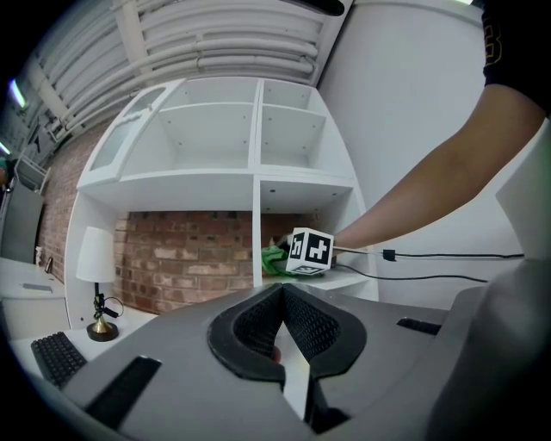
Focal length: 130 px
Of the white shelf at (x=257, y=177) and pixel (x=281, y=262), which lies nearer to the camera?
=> The white shelf at (x=257, y=177).
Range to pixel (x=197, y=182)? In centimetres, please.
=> 29.6 cm.
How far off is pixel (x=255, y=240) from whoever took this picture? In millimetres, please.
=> 243 mm.
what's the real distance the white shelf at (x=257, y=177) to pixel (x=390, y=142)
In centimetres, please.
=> 67.5 cm.
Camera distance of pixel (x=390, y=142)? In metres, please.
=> 0.461 m.
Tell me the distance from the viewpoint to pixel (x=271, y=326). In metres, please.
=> 0.085 m.
